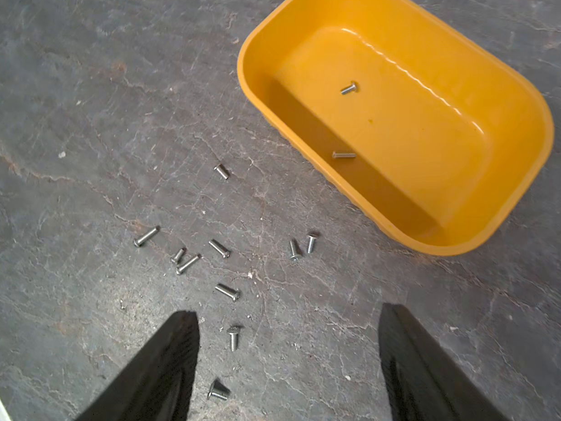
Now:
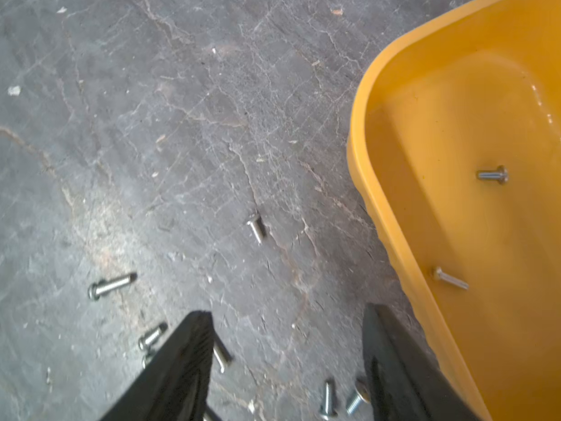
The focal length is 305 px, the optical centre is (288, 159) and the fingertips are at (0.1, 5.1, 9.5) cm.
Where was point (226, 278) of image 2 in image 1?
[213, 207]
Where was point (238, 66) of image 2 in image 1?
[187, 92]
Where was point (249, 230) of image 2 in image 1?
[219, 175]
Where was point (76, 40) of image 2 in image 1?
[90, 114]
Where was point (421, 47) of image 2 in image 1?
[268, 34]
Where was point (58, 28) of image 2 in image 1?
[79, 112]
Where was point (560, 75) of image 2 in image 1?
[366, 23]
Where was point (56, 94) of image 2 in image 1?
[86, 147]
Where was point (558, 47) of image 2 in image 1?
[356, 9]
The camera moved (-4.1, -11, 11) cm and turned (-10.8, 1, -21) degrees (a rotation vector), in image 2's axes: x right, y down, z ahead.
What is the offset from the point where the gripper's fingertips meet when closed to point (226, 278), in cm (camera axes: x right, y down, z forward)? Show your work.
Same point in image 1: (213, 207)
Lens distortion: small
Corrected for the turn = (213, 207) rotated by (10.8, -1, 21) degrees = (206, 119)
Disparity in y = 119 - 278 = -159 px
Pixels from centre = 119 - 159 = -40 px
Depth = (focal length * move down - pixels from centre * move ahead) / disparity = (305 * (-11) - (-40) * 11) / (-159) = (-3355 - (-440)) / (-159) = -2915 / (-159) = 18.3 cm
Right of the camera ≈ -3.7 cm
Down from the camera ≈ 6.7 cm
From the fingertips = (right, down, depth) - fingertips = (-3.7, 6.7, 18.3) - (0.1, 5.1, 9.5) = (-3.8, 1.6, 8.8) cm
Between the fingers? no
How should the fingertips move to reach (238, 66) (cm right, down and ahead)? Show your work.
Same point in image 1: (187, 92)
Lens distortion: small
Corrected for the turn = (187, 92) rotated by (10.8, -1, 21) degrees = (218, -7)
Disparity in y = -7 - 66 = -73 px
Pixels from centre = -7 - 159 = -166 px
Depth = (focal length * move down - pixels from centre * move ahead) / disparity = (305 * (-11) - (-166) * 11) / (-73) = (-3355 - (-1826)) / (-73) = -1529 / (-73) = 20.9 cm
Right of the camera ≈ -3.5 cm
Down from the camera ≈ -5.9 cm
From the fingertips = (right, down, depth) - fingertips = (-3.5, -5.9, 20.9) - (0.1, 5.1, 9.5) = (-3.6, -11.0, 11.4) cm
Between the fingers? no
